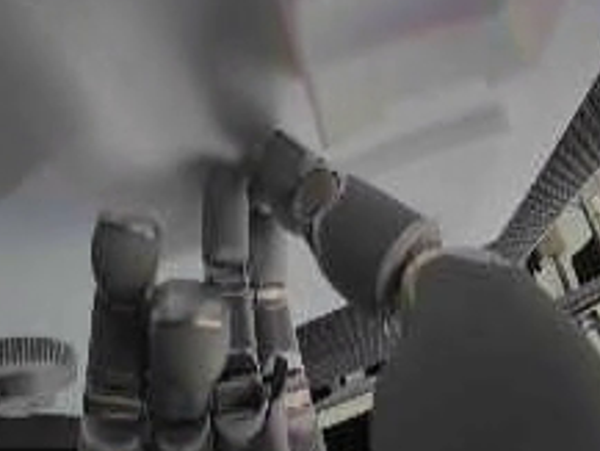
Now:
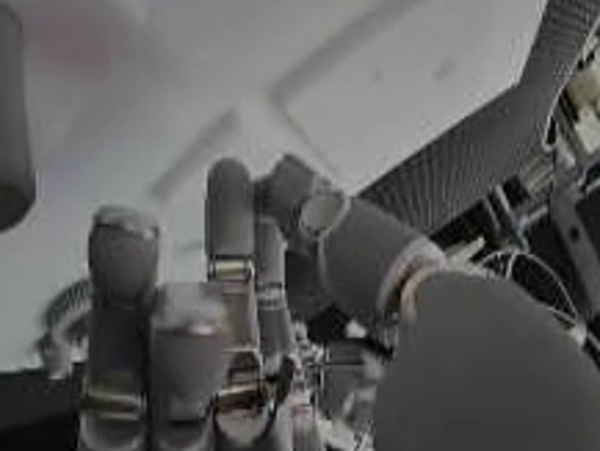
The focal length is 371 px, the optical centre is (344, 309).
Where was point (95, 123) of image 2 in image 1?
[38, 193]
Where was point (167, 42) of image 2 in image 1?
[132, 132]
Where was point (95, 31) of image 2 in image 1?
[49, 96]
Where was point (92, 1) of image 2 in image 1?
[50, 60]
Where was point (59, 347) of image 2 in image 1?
out of view
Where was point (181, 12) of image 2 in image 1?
[154, 103]
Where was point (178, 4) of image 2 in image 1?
[152, 93]
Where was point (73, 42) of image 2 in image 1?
[22, 101]
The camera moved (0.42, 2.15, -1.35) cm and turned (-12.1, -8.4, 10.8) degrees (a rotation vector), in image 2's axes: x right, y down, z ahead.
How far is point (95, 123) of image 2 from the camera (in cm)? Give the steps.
Same point in image 1: (38, 193)
Lens distortion: too large to triangulate
Depth ≈ 10.3 cm
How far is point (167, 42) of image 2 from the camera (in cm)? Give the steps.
Same point in image 1: (132, 132)
Lens distortion: too large to triangulate
Depth ≈ 9.6 cm
